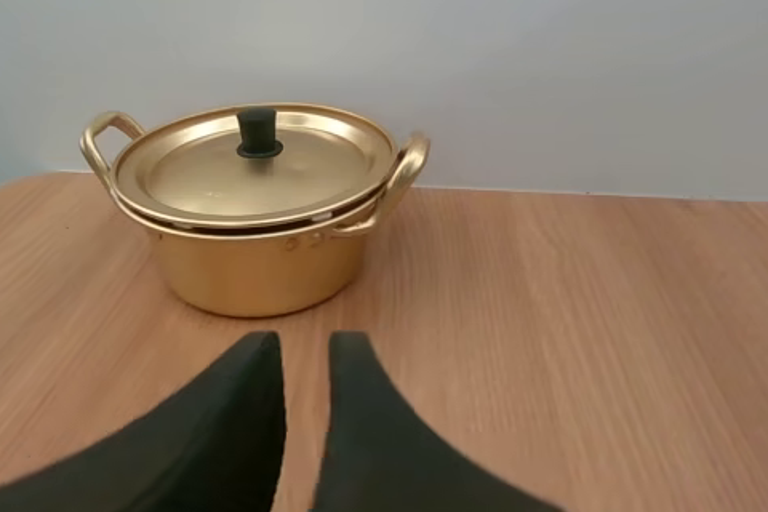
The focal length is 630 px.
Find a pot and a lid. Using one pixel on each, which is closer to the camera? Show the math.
Pot: at (258, 202), depth ≈ 32.8 cm
Lid: at (287, 162), depth ≈ 36.4 cm
Depths: 32.8 < 36.4
Closer to the camera: pot
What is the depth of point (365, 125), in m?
0.409
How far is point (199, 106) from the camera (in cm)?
48.7
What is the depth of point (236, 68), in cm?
46.8
